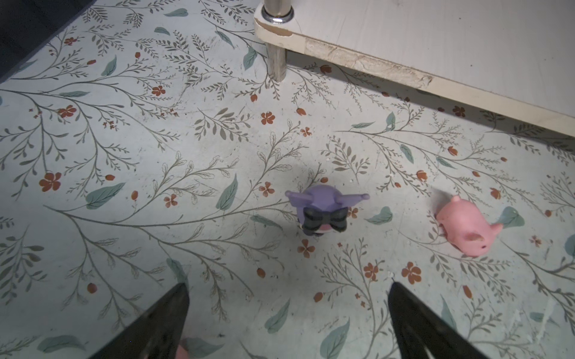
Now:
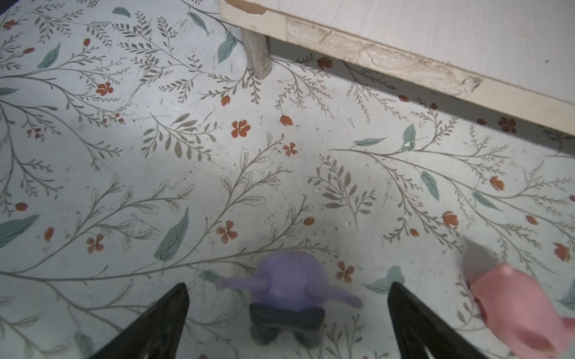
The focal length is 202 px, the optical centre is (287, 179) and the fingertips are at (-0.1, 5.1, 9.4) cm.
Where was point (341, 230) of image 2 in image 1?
[347, 185]
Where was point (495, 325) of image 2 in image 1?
[451, 236]
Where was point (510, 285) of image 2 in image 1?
[458, 207]
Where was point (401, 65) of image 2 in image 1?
[382, 69]
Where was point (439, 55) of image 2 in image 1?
[406, 62]
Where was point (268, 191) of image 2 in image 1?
[293, 161]
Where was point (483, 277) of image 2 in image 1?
[443, 208]
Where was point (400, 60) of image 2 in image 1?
[382, 66]
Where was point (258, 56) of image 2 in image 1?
[279, 64]
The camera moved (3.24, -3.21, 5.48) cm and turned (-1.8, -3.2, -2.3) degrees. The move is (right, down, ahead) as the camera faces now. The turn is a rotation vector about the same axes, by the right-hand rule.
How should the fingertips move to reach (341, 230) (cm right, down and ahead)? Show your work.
Match in image 1: (347, 185)
Lens distortion: small
Corrected for the turn = (347, 185) rotated by (1.8, 3.2, 2.3) degrees = (359, 181)
Shift in y = 181 − 230 = -49 px
Pixels from centre = 181 − 179 = 2 px
Depth = (focal length × move down − pixels from centre × move ahead) ÷ shift = (202 × (-3.21) − 2 × 5.48) ÷ (-49) = (-648.42 − 10.96) ÷ (-49) = -659.38 ÷ (-49) = 13.5 cm
Right of the camera ≈ 3.5 cm
Down from the camera ≈ 3.1 cm
From the fingertips = (right, down, depth) − fingertips = (3.5, 3.1, 13.5) − (-0.1, 5.1, 9.4) = (3.6, -2.0, 4.1) cm
Would closing now pinch that exact spot? no
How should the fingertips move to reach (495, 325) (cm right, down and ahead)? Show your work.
Match in image 1: (451, 236)
Lens distortion: small
Corrected for the turn = (451, 236) rotated by (1.8, 3.2, 2.3) degrees = (467, 239)
Shift in y = 239 − 325 = -86 px
Pixels from centre = 239 − 179 = 60 px
Depth = (focal length × move down − pixels from centre × move ahead) ÷ shift = (202 × (-3.21) − 60 × 5.48) ÷ (-86) = (-648.42 − 328.8) ÷ (-86) = -977.22 ÷ (-86) = 11.4 cm
Right of the camera ≈ 11.8 cm
Down from the camera ≈ 7.7 cm
From the fingertips = (right, down, depth) − fingertips = (11.8, 7.7, 11.4) − (-0.1, 5.1, 9.4) = (11.9, 2.6, 2.0) cm
Would closing now pinch that exact spot? no
